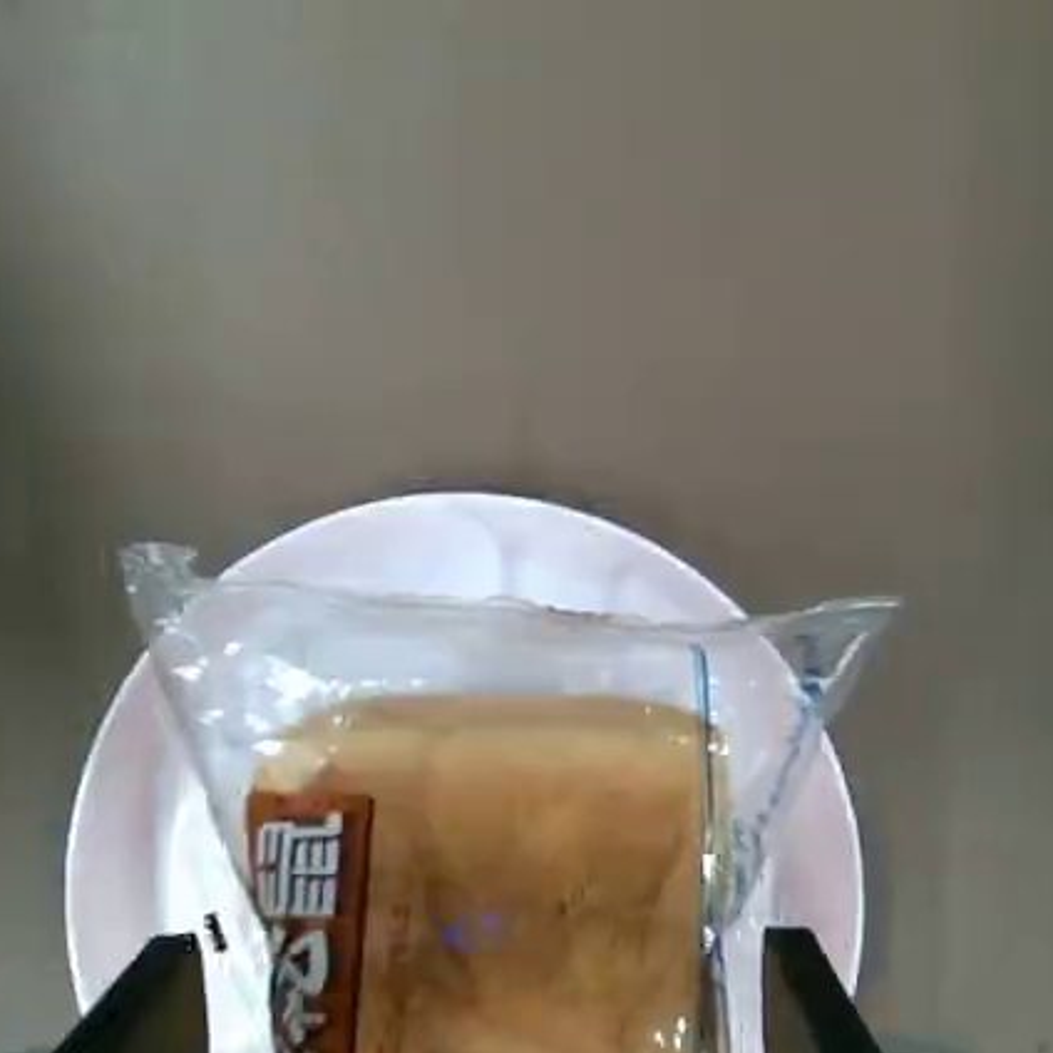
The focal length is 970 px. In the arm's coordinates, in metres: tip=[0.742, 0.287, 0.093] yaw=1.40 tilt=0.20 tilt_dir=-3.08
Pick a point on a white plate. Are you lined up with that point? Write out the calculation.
White plate: at (470, 550)
Where the gripper would land: (491, 937)
Offset right in the image ≈ -0.013 m
Offset up in the image ≈ 0.073 m
Image right, in the arm's axes = (cos(yaw), sin(yaw)) = (cos(1.40), sin(1.40)) = (0.170, 0.985)
Image up, in the arm's axes = (-sin(yaw), cos(yaw)) = (-0.985, 0.170)
Move = offset right × image right + offset up × image up = -0.013 × (0.170, 0.985) + 0.073 × (-0.985, 0.170) = (-0.074, 0.000) m
Goal = tip + move = (0.742, 0.287) + (-0.074, 0.000) = (0.668, 0.287) m
Distance to move = √((-0.074)² + 0.000²) = 0.074 m
Lined up (within 0.02 m)? 0.074 ≥ 0.02, so no
